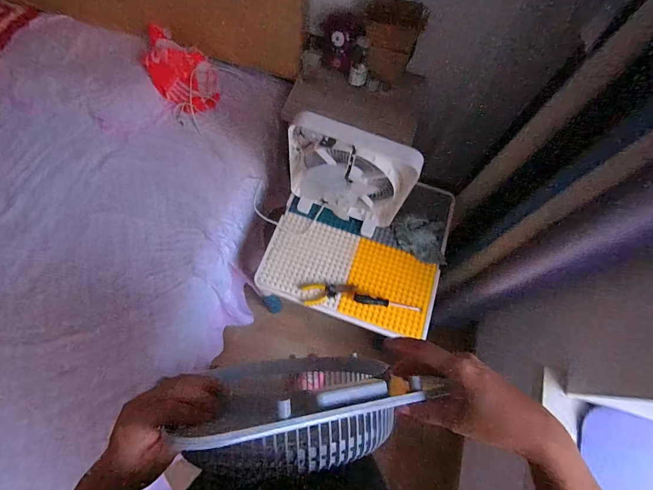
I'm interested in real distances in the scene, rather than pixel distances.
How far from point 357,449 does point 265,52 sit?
123.2 centimetres

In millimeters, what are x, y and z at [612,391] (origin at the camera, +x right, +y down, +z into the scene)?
(648, 333, 784)

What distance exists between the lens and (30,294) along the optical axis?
0.948 metres

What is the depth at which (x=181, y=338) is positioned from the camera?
96.3 centimetres

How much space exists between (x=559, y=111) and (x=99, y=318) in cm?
131.4

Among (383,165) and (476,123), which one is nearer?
(383,165)

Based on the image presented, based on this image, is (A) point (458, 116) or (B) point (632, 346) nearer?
(B) point (632, 346)

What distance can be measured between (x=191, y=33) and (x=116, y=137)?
453 mm

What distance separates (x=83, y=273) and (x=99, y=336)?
8.00 inches

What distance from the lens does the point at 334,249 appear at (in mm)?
1023

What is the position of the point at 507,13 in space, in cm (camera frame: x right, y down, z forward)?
(45.7, -58.6, 84.1)

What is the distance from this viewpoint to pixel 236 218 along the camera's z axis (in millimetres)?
1081

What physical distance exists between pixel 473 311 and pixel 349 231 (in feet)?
1.460

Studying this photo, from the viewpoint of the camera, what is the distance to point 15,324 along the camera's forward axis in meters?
0.923

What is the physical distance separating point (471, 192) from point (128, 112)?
3.953 feet

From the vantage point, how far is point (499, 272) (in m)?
0.972

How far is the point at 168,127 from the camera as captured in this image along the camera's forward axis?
46.20 inches

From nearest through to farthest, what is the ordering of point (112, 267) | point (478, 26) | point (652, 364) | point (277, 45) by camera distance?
point (652, 364) → point (478, 26) → point (112, 267) → point (277, 45)

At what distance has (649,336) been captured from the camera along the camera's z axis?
70.7 centimetres

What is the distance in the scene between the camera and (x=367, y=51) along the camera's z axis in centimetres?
108.6

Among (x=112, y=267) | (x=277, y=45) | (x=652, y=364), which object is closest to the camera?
(x=652, y=364)

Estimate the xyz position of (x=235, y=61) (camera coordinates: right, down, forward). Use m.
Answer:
(-0.333, -0.668, 1.186)

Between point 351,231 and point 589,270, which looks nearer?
point 589,270
